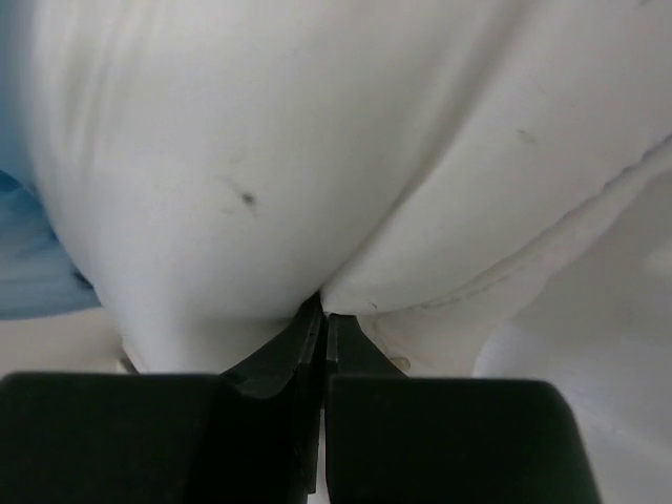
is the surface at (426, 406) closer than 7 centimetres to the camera Yep
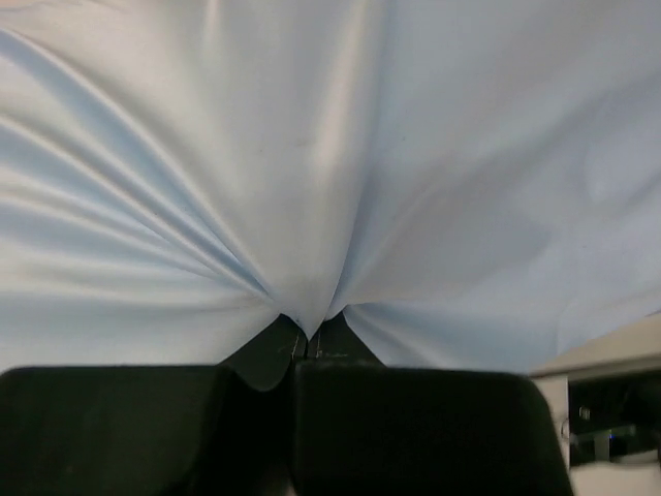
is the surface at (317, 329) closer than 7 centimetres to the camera Nope
